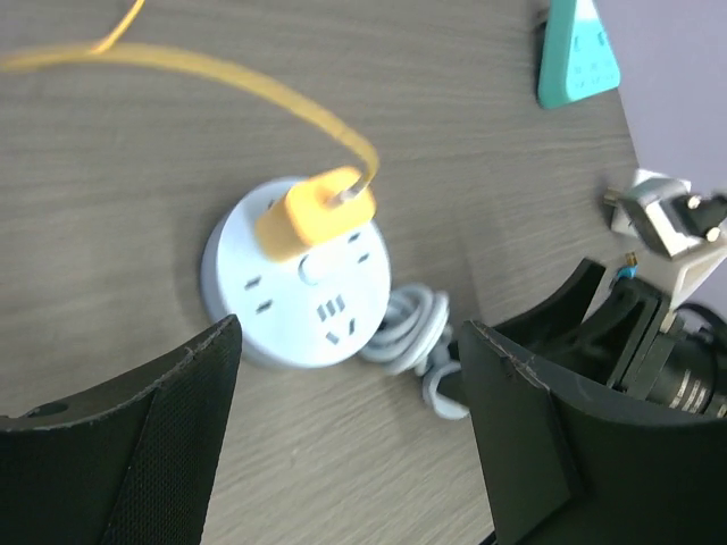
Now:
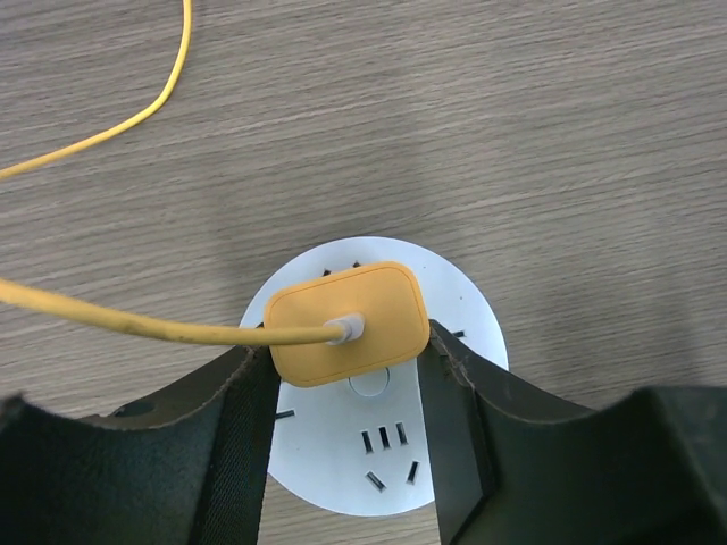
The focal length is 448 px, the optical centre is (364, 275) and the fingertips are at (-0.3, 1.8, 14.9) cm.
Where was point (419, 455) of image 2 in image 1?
[355, 314]
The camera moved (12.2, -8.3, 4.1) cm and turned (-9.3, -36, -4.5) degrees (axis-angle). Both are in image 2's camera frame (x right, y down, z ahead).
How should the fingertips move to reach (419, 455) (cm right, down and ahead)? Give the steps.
Match in image 1: (355, 314)
Lens distortion: small
Corrected for the turn = (355, 314) rotated by (9.3, 36, 4.5) degrees = (675, 251)
Parallax in x = 675 − 419 = 256 px
Pixels from centre = 675 − 364 = 311 px
Depth = (focal length × move right − pixels from centre × move ahead) ÷ parallax = (448 × 12.2 − 311 × 4.1) ÷ 256 = (5465.6 − 1275.1) ÷ 256 = 4190.5 ÷ 256 = 16.4 cm
Right of the camera = (x − centre x) × depth ÷ focal length = (419 − 364) × 16.4 ÷ 448 = 2.0 cm
Down from the camera = (y − centre y) × depth ÷ focal length = (455 − 275) × 16.4 ÷ 448 = 6.6 cm
Offset = (right, down, depth) − fingertips = (2.0, 6.6, 16.4) − (-0.3, 1.8, 14.9) = (2.3, 4.8, 1.5) cm
If I closed now, would that point be between the fingertips? no
